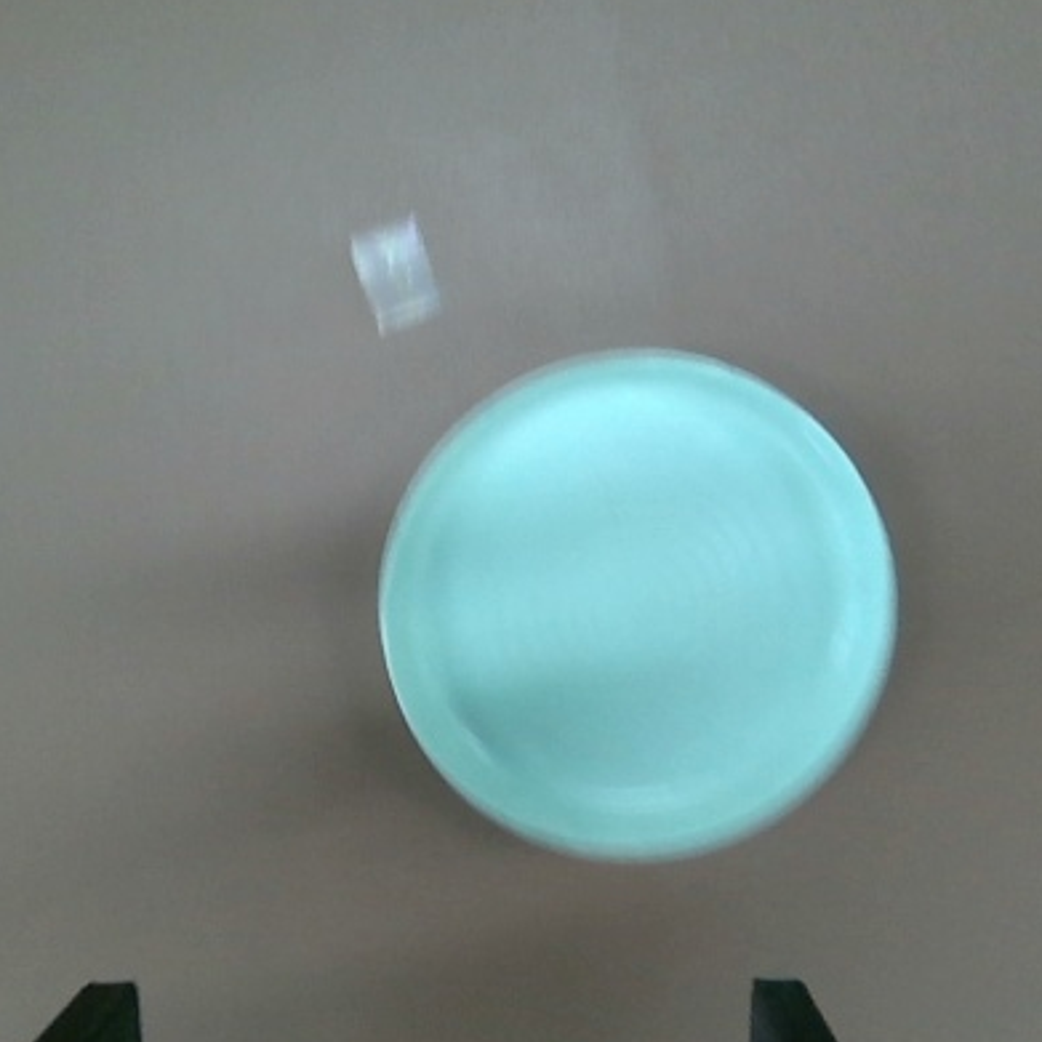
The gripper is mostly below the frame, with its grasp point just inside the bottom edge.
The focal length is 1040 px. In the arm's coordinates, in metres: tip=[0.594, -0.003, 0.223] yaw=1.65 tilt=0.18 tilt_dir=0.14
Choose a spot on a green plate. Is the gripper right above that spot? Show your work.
Green plate: at (638, 576)
Going straight down, the gripper lands at: (475, 633)
Error right in the image ≈ 0.059 m
Error up in the image ≈ 0.018 m
Image right, in the arm's axes = (cos(yaw), sin(yaw)) = (cos(1.65), sin(1.65)) = (-0.079, 0.997)
Image up, in the arm's axes = (-sin(yaw), cos(yaw)) = (-0.997, -0.079)
Move = error right × image right + error up × image up = 0.059 × (-0.079, 0.997) + 0.018 × (-0.997, -0.079) = (-0.023, 0.057) m
Target = tip + move = (0.594, -0.003) + (-0.023, 0.057) = (0.571, 0.054) m
Distance to move = √((-0.023)² + 0.057²) = 0.061 m
Lined up (within 0.02 m)? 0.061 ≥ 0.02, so no
